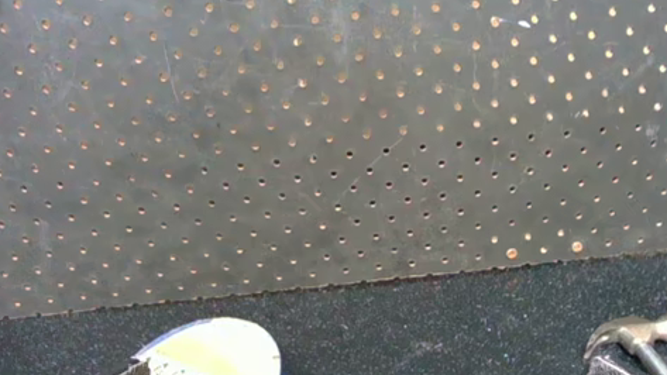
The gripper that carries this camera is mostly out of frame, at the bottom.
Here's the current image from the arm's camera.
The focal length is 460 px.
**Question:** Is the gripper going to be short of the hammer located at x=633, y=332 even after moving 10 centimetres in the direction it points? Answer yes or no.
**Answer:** yes

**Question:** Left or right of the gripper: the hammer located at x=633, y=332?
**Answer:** right

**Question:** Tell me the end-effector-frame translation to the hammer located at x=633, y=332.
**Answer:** right by 15.5 centimetres, then down by 11.3 centimetres, then forward by 14.2 centimetres

